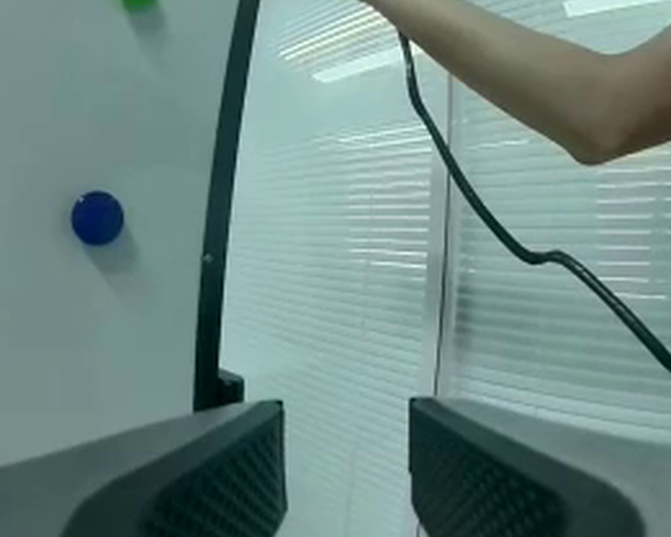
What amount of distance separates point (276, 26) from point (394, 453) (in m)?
1.113

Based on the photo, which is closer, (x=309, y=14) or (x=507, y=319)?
(x=507, y=319)

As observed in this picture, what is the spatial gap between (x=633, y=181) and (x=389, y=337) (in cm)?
49.0

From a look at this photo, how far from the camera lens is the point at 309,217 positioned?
87.1 cm

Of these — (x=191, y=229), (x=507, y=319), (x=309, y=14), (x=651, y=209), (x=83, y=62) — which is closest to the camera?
(x=83, y=62)

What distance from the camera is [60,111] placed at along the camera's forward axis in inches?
7.00

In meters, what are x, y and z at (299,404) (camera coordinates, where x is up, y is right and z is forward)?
(-0.317, -0.083, 0.893)

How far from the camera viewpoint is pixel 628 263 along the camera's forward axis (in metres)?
0.472

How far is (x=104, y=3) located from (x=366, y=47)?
701 mm

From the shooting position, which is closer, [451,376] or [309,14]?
[451,376]

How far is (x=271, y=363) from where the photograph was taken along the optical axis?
0.961 metres

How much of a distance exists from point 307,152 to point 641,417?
0.818 m

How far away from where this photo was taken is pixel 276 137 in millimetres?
952

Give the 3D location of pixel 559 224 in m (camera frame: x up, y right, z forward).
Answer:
(0.058, 0.337, 0.533)

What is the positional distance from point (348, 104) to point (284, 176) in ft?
0.803

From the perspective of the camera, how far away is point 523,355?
0.576 meters

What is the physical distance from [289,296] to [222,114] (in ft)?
2.222

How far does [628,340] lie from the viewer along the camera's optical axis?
47.5 centimetres

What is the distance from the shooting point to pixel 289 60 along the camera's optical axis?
0.929 meters

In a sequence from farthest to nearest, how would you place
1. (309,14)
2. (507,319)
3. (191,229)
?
(309,14) → (507,319) → (191,229)

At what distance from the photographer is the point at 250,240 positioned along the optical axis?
39.95 inches

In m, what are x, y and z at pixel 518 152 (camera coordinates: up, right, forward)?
(0.180, 0.295, 0.568)

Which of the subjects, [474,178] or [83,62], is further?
[474,178]
